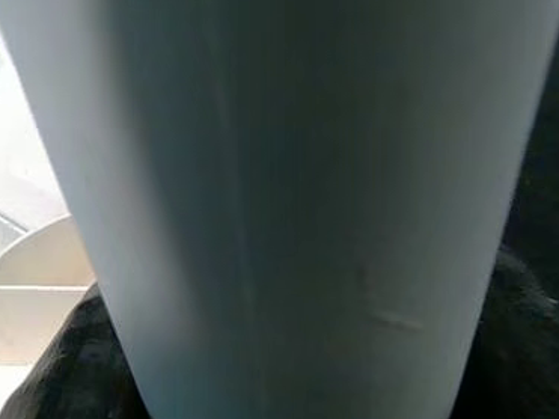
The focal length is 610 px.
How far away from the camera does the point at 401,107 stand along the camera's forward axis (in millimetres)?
47

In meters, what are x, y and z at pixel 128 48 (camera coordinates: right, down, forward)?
(-0.012, -0.012, 0.046)

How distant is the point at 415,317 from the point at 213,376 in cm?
1.8

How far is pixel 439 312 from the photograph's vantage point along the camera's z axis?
0.176ft

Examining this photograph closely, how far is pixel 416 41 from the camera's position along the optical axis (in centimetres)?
4.4

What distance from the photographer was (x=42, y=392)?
0.06 metres

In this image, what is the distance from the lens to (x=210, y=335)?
5.2cm

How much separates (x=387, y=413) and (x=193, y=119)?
32mm

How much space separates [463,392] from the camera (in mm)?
66

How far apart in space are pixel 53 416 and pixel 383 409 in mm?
31

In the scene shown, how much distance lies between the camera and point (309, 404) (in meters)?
0.05

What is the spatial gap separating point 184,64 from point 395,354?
30 millimetres

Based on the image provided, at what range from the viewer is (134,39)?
4.5 centimetres

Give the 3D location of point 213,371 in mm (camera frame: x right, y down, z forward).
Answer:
(-6, 14, 54)

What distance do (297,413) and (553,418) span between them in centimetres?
2.4

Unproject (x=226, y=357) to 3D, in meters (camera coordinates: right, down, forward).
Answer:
(-0.005, 0.013, 0.053)

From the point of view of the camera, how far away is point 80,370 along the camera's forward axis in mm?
62
